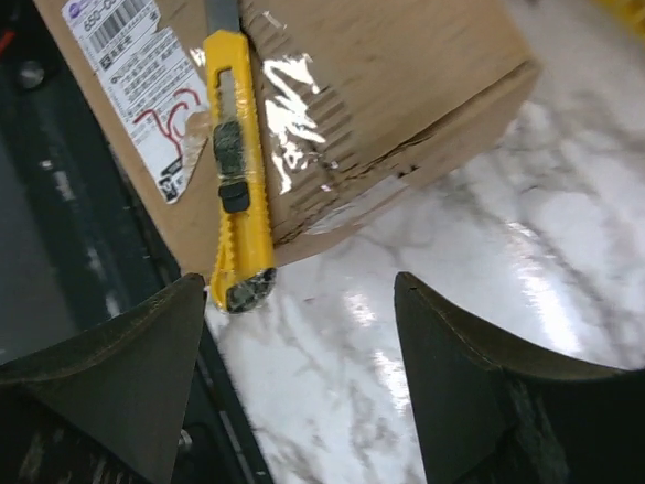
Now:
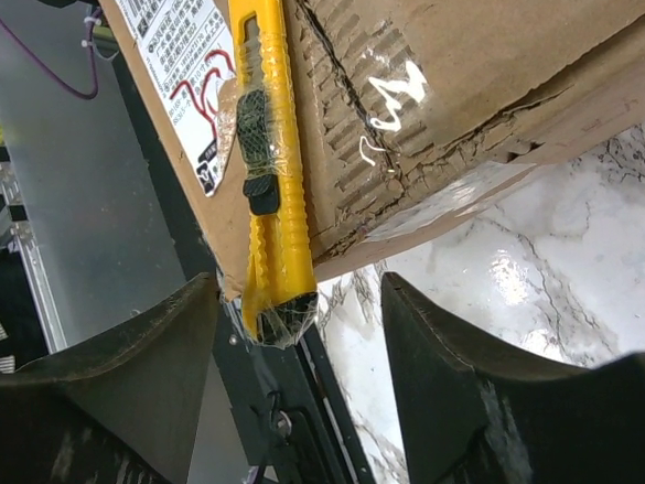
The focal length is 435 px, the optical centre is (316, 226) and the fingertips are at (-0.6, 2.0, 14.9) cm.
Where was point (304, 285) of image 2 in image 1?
[267, 262]
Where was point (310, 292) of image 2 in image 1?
[271, 267]
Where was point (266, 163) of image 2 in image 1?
[238, 174]
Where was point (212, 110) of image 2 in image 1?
[178, 135]
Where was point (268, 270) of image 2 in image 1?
[235, 256]
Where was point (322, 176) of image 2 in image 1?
[278, 185]
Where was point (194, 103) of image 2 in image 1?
[160, 127]
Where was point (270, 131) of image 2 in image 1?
[244, 151]
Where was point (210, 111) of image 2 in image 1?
[175, 135]
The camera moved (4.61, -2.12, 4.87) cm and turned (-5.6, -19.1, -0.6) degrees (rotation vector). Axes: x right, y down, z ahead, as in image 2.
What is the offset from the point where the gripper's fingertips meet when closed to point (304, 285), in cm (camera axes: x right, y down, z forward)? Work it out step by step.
In image 1: (267, 262)
Lens distortion: small
With the camera's turn undone = (267, 262) rotated by (5.6, 19.1, 0.6) degrees = (414, 220)
Disparity in x = 414 - 304 = 110 px
Pixels from centre = 414 - 316 = 98 px
Depth = (focal length × move right - pixels from centre × move ahead) / disparity = (435 × 4.61 - 98 × 4.87) / 110 = (2005.35 - 477.26) / 110 = 1528.09 / 110 = 13.9 cm
Right of the camera = (x - centre x) × depth / focal length = (304 - 316) × 13.9 / 435 = -0.4 cm
Down from the camera = (y - centre y) × depth / focal length = (285 - 226) × 13.9 / 435 = 1.9 cm
Offset = (right, down, depth) - fingertips = (-0.4, 1.9, 13.9) - (-0.6, 2.0, 14.9) = (0.2, -0.1, -1.0) cm
Between the fingers? yes
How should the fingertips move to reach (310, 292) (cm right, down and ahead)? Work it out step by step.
In image 1: (271, 267)
Lens distortion: small
With the camera's turn undone = (271, 267) rotated by (5.6, 19.1, 0.6) degrees = (418, 225)
Disparity in x = 418 - 310 = 108 px
Pixels from centre = 418 - 316 = 102 px
Depth = (focal length × move right - pixels from centre × move ahead) / disparity = (435 × 4.61 - 102 × 4.87) / 108 = (2005.35 - 496.74) / 108 = 1508.61 / 108 = 14.0 cm
Right of the camera = (x - centre x) × depth / focal length = (310 - 316) × 14.0 / 435 = -0.2 cm
Down from the camera = (y - centre y) × depth / focal length = (292 - 226) × 14.0 / 435 = 2.1 cm
Offset = (right, down, depth) - fingertips = (-0.2, 2.1, 14.0) - (-0.6, 2.0, 14.9) = (0.4, 0.1, -0.9) cm
Between the fingers? yes
